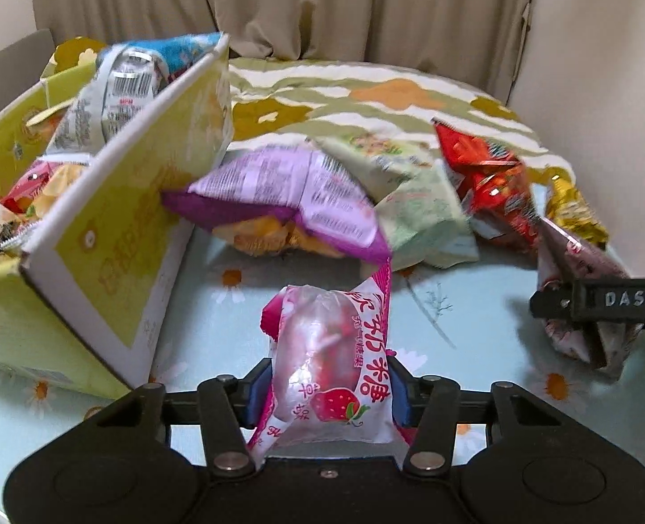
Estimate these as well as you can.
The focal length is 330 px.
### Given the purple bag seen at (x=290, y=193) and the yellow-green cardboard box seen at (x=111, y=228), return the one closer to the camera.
The yellow-green cardboard box.

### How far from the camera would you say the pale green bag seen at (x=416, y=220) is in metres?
Estimated at 0.199 m.

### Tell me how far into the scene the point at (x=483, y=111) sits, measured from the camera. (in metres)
The camera is 0.911 m from the point at (x=483, y=111).

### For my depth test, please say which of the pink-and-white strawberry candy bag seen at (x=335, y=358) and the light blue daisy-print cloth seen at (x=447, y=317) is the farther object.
It would be the light blue daisy-print cloth.

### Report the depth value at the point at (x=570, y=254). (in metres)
It's 0.168 m away.

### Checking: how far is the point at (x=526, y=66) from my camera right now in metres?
The point at (x=526, y=66) sits about 1.019 m away.

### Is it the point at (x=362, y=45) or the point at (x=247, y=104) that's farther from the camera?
My answer is the point at (x=362, y=45).

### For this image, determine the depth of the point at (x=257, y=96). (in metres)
0.878 m from the camera.

